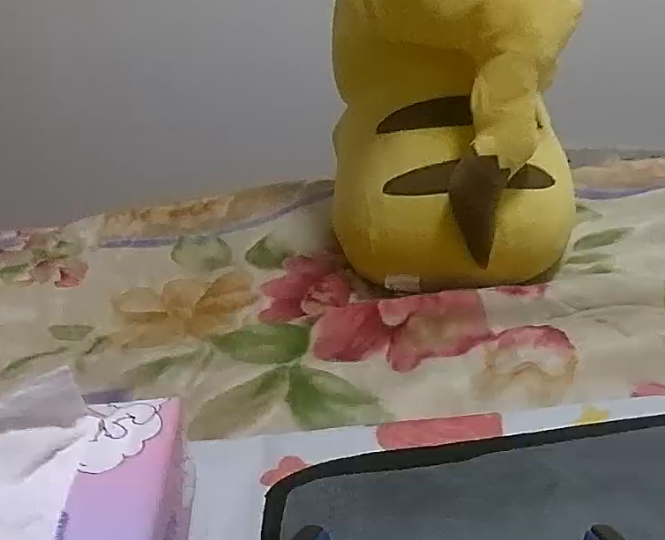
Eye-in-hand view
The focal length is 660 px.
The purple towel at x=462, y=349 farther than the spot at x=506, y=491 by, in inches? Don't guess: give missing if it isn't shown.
missing
Tell me whether the spot at x=130, y=62 is closer to the camera than the pink tissue box. Answer yes or no. Don't guess: give missing if it isn't shown.
No.
Where in the image do you see a yellow plush toy, and how far from the camera (in inches)? Don't guess: give missing if it isn't shown.
x=455, y=105, 21.6 inches
What is the distance between the camera and the spot at x=115, y=381, in inches?
20.0
